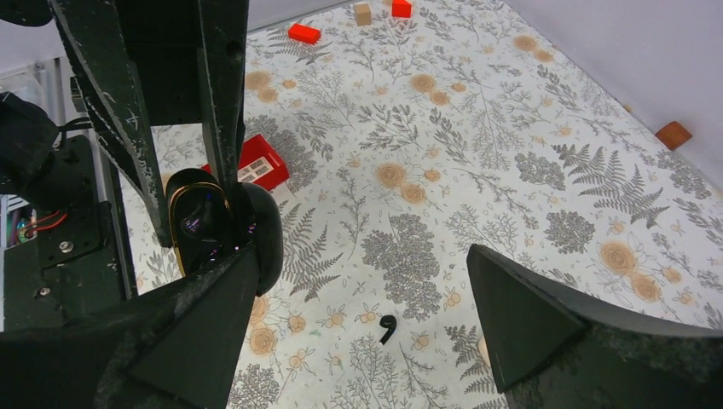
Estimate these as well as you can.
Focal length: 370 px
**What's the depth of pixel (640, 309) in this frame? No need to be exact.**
40 centimetres

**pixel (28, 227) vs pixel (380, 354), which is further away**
pixel (28, 227)

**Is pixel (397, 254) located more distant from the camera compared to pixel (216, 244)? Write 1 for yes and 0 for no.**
1

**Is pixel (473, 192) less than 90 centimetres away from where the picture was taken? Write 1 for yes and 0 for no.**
1

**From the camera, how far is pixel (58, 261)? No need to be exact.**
43 centimetres

